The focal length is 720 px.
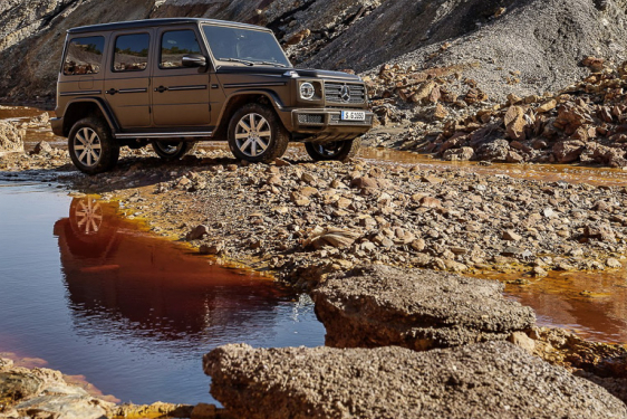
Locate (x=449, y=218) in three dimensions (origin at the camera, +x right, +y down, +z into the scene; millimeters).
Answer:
(1493, 97, 7974)

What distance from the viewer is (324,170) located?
998 cm

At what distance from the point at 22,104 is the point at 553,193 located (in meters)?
46.1

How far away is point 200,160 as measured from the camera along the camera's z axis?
11952 mm

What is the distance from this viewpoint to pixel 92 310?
551cm

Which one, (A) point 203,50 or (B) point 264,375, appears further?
(A) point 203,50

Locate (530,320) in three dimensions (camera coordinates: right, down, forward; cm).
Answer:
(129, 66, 433)

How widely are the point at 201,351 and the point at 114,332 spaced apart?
0.77 m

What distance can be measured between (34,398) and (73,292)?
243 cm

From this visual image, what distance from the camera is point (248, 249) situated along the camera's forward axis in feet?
24.0

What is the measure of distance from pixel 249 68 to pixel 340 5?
101ft

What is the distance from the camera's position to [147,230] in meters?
8.51

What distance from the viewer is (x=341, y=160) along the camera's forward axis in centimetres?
1159

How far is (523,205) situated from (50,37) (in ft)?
197

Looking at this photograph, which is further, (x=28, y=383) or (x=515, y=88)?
(x=515, y=88)

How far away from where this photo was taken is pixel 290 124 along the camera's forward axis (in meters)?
9.97

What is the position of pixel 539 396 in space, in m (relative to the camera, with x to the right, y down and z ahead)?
(0.94, 0.77, 3.02)

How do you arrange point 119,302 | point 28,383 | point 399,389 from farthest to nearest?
point 119,302
point 28,383
point 399,389

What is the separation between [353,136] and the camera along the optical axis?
1127 centimetres

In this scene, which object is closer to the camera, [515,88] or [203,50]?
[203,50]

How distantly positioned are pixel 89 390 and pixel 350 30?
32960 millimetres

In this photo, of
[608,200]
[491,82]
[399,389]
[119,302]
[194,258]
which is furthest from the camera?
[491,82]

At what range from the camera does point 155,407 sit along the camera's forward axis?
12.3ft
